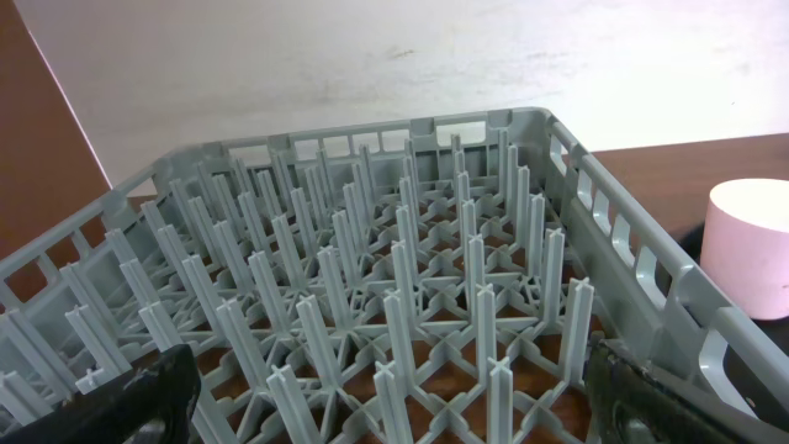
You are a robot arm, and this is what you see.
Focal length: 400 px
In the direction the gripper is pointing, how far off is the pink cup at (746,230)?
A: 163 mm
B: 286 mm
A

left or right of the gripper, the pink cup at (746,230)?
A: left
B: right
B

